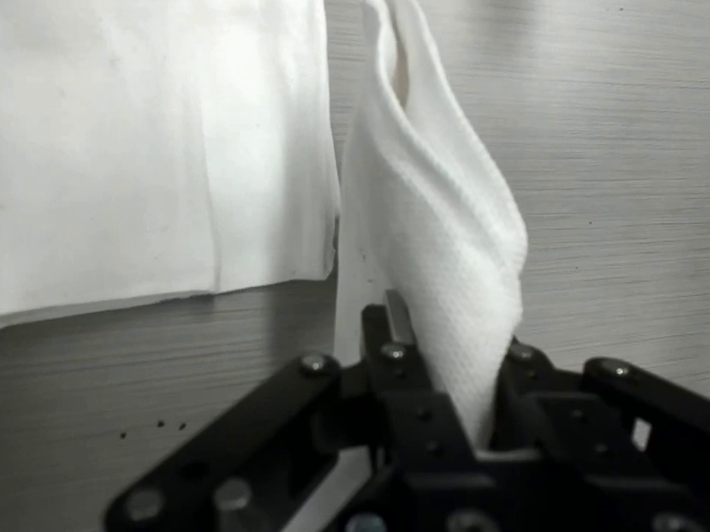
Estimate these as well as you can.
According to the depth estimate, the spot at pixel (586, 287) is 356 mm from the camera.
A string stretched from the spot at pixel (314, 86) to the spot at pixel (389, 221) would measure 136 mm.
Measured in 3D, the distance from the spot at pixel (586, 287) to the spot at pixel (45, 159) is 312 mm.
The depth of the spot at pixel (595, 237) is 354 mm.
